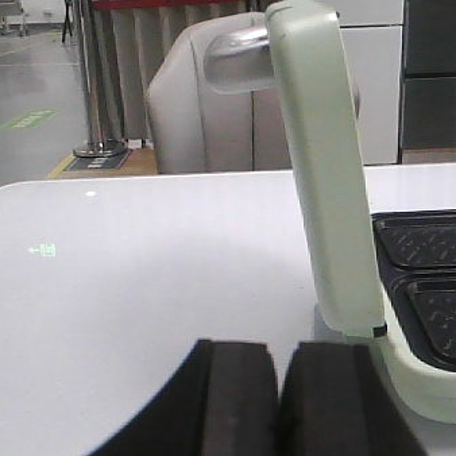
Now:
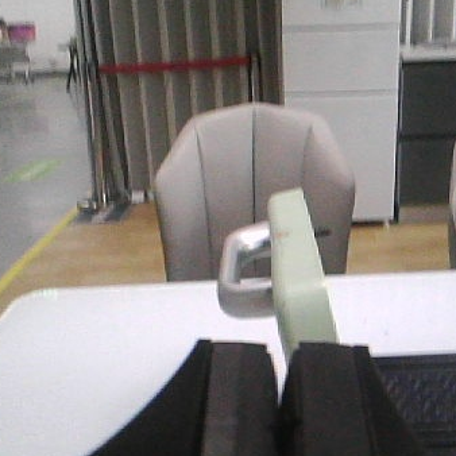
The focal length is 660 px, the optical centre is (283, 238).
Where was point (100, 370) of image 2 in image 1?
[83, 246]
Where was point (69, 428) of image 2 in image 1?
[47, 295]
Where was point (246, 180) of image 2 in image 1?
[244, 95]
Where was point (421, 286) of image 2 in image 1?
[433, 172]
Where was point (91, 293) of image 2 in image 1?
[76, 184]
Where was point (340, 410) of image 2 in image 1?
on the gripper
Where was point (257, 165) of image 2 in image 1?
hidden
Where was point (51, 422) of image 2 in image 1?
[28, 291]
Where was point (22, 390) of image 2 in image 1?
out of view
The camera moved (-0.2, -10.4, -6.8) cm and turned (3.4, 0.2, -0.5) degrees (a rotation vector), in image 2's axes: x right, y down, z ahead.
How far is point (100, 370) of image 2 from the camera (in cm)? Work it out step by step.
Same point in image 1: (83, 246)
Lens distortion: small
Corrected for the turn = (83, 246) rotated by (-3.4, -0.2, 0.5) degrees = (80, 284)
Disparity in y = 284 − 370 = -86 px
Pixels from centre = 284 − 238 = 46 px
Depth = (focal length × move down − pixels from centre × move ahead) ÷ disparity = (660 × (-10.4) − 46 × (-6.8)) ÷ (-86) = (-6864 − (-312.8)) ÷ (-86) = -6551.2 ÷ (-86) = 76.2 cm
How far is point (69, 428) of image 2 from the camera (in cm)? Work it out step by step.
Same point in image 1: (47, 295)
Lens distortion: small
Corrected for the turn = (47, 295) rotated by (-3.4, -0.2, 0.5) degrees = (42, 333)
Disparity in y = 333 − 428 = -95 px
Pixels from centre = 333 − 238 = 95 px
Depth = (focal length × move down − pixels from centre × move ahead) ÷ disparity = (660 × (-10.4) − 95 × (-6.8)) ÷ (-95) = (-6864 − (-646)) ÷ (-95) = -6218 ÷ (-95) = 65.5 cm
